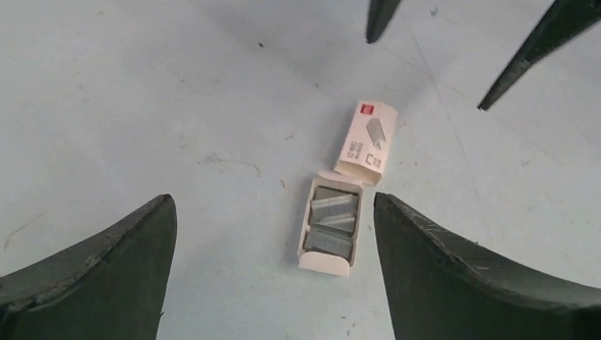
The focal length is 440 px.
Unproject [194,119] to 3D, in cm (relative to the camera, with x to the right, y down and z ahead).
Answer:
(-7.8, -3.7, 31.5)

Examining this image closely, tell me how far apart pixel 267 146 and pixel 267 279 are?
94 mm

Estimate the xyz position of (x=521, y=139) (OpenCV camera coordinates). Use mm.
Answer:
(157, -22, 318)

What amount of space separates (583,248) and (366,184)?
137 millimetres

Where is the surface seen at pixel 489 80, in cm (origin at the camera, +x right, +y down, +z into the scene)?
(14.8, -7.0, 34.6)

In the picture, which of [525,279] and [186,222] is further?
[186,222]

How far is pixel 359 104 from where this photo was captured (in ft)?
1.003

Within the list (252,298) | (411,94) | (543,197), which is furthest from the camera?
(411,94)

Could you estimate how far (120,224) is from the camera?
113 mm

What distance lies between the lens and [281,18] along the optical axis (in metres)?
0.375

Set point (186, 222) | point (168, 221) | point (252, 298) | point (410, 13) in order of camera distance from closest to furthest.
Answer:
1. point (168, 221)
2. point (252, 298)
3. point (186, 222)
4. point (410, 13)

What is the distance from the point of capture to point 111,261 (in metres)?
0.091

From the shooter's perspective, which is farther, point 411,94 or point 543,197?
point 411,94

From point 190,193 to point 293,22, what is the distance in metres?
0.179

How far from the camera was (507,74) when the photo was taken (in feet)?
0.654

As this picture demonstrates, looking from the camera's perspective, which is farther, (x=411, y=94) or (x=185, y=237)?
(x=411, y=94)

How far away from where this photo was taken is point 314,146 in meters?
0.308

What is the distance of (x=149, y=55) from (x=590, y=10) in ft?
0.975

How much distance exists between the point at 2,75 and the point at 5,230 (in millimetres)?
139

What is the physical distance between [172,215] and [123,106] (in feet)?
0.684

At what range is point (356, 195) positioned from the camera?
28.3 centimetres

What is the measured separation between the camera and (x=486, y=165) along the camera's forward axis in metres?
0.306

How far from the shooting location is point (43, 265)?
8.7 centimetres
